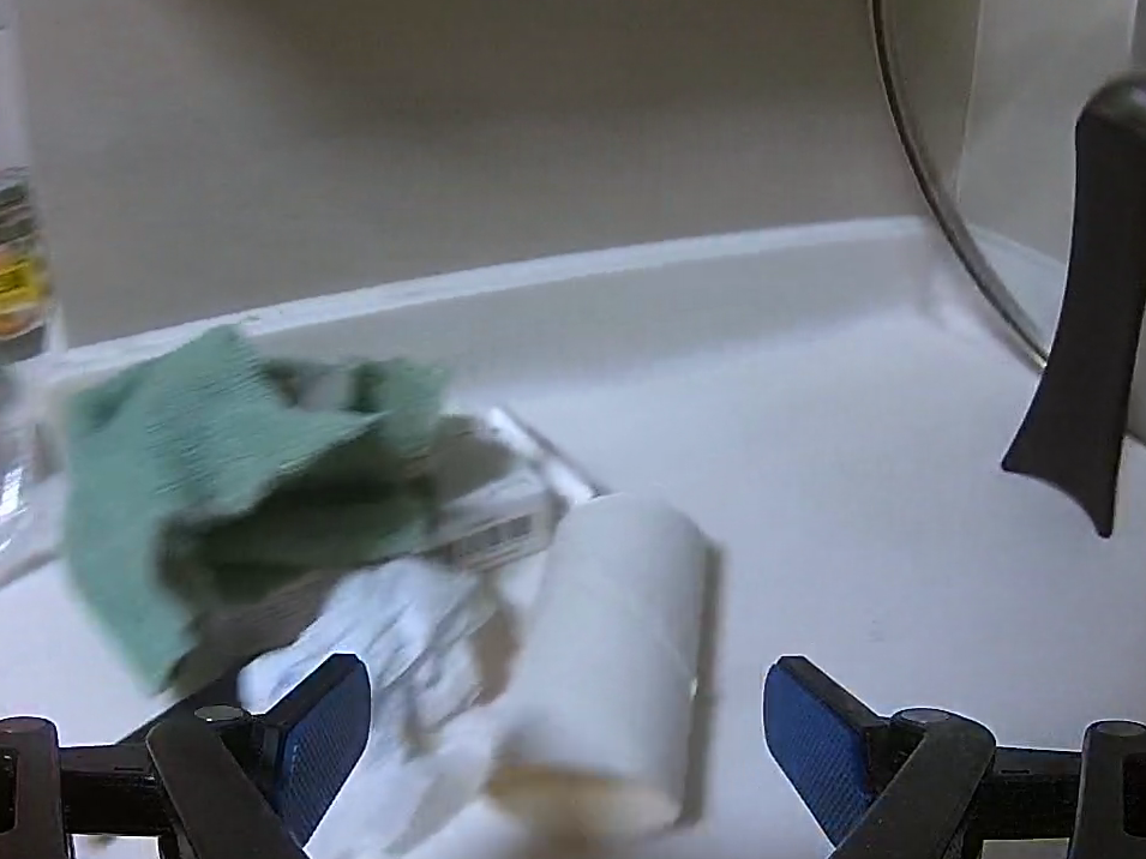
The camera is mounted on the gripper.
### What gripper opening do I need for the white paper towel near 598,707? I need it in millimetres.
50

### how far is the white paper towel near 598,707 from the green cloth near 223,474 in real life
I need it in millimetres.
109

### What is the depth value of the white paper towel near 598,707? I need it in millimetres.
223

